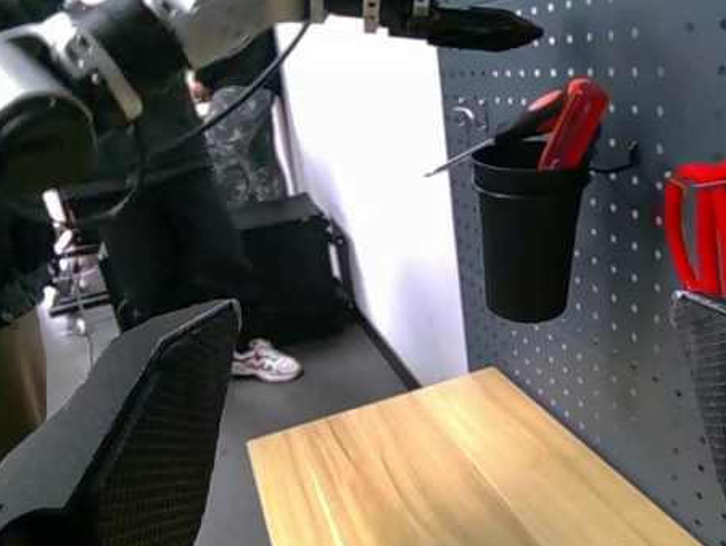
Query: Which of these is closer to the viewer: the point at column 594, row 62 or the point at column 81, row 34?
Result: the point at column 81, row 34
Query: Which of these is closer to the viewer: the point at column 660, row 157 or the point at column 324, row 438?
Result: the point at column 660, row 157
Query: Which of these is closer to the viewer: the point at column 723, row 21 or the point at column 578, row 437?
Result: the point at column 723, row 21
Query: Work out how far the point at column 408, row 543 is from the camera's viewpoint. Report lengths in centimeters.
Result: 49.6 cm
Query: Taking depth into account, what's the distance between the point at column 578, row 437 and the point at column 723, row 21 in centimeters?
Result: 39.5 cm
